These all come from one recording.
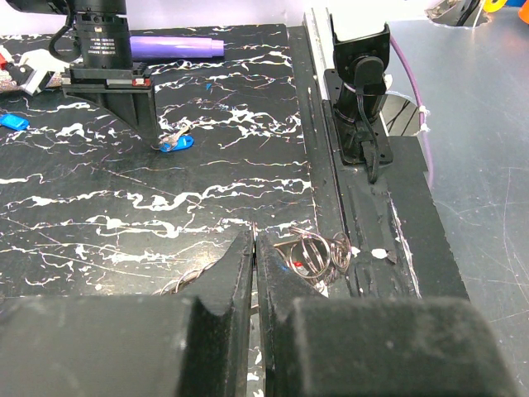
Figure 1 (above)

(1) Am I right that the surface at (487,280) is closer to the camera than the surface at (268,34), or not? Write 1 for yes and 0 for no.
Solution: 1
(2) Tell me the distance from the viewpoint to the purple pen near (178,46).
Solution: 0.550m
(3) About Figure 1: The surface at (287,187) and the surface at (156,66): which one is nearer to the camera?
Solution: The surface at (287,187)
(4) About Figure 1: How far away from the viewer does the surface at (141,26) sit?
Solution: 0.633m
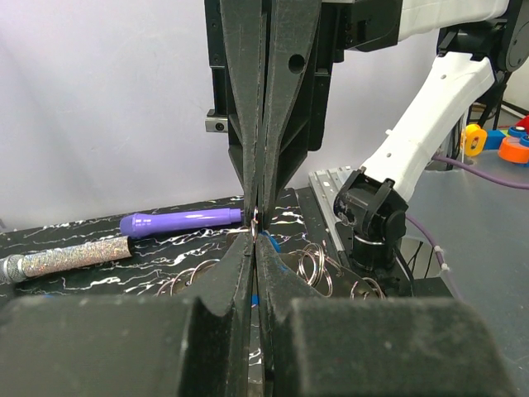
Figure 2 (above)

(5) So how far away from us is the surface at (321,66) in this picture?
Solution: 0.184m
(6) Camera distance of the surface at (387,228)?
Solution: 0.410m
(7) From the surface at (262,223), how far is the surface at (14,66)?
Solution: 0.644m
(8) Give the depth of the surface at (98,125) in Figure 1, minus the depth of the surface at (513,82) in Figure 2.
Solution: -1.693m
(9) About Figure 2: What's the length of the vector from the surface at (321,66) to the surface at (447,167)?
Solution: 0.631m
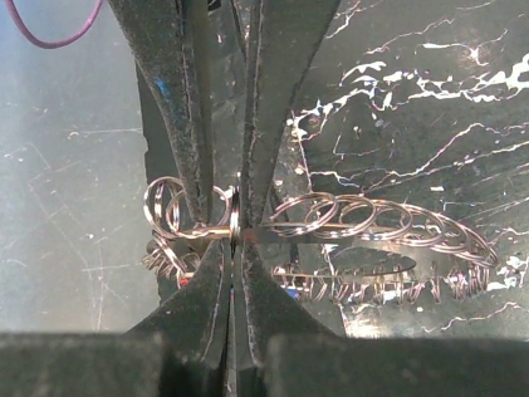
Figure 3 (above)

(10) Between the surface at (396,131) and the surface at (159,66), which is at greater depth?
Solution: The surface at (396,131)
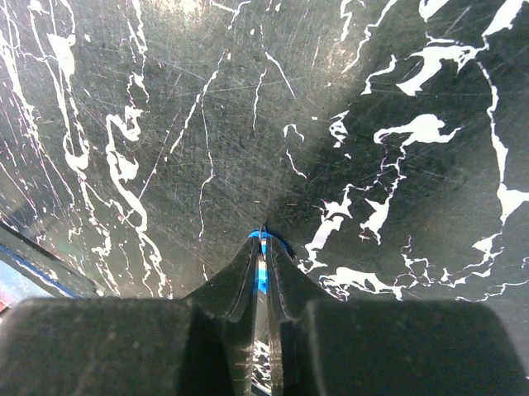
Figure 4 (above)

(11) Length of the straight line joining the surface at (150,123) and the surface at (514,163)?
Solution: 0.140m
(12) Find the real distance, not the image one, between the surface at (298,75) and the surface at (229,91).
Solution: 0.029m
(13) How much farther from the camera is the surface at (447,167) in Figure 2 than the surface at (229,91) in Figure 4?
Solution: 0.574m
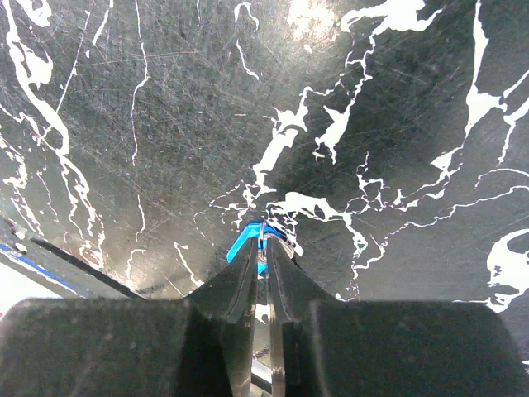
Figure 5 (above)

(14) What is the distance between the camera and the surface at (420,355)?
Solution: 0.030m
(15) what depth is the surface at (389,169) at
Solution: 0.113m
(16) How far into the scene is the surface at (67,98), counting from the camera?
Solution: 0.152m
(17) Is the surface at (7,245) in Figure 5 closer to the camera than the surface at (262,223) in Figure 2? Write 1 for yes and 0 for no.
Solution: 0
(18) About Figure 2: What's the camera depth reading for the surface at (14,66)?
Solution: 0.562m
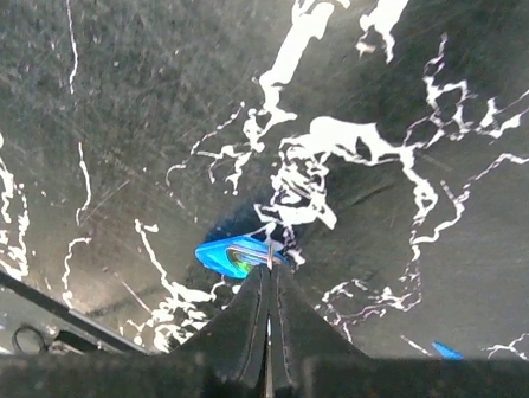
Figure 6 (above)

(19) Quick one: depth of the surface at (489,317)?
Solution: 0.156m
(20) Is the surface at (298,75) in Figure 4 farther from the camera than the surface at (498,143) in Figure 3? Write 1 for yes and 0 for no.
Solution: 0
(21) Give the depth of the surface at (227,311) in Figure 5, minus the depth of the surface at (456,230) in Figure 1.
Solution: -0.323m
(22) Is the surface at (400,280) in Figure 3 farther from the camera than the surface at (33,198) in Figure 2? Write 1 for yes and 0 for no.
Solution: 0
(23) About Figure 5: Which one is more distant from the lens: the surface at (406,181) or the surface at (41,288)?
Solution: The surface at (41,288)
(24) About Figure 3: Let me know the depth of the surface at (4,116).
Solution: 0.593m
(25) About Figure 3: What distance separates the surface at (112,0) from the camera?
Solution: 0.092m
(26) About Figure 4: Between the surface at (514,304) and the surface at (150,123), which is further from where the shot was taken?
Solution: The surface at (150,123)
